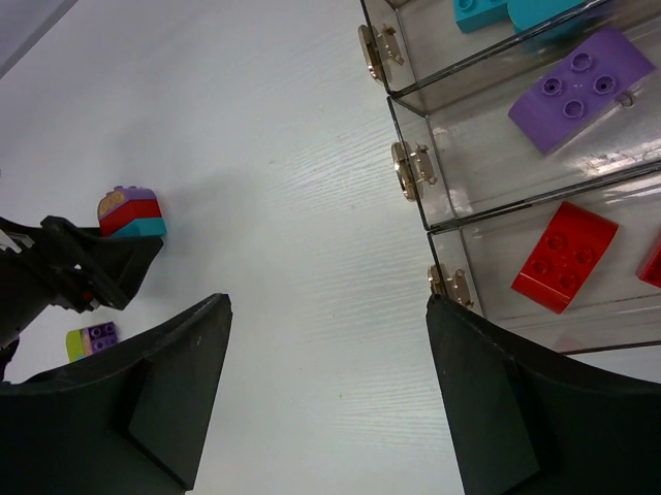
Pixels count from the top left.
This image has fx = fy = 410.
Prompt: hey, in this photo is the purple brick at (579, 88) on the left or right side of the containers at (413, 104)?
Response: Right

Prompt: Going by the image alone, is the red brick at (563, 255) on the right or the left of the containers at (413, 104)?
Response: Right

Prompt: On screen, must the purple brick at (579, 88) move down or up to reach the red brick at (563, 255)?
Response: Down

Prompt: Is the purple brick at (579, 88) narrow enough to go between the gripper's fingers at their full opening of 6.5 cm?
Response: Yes

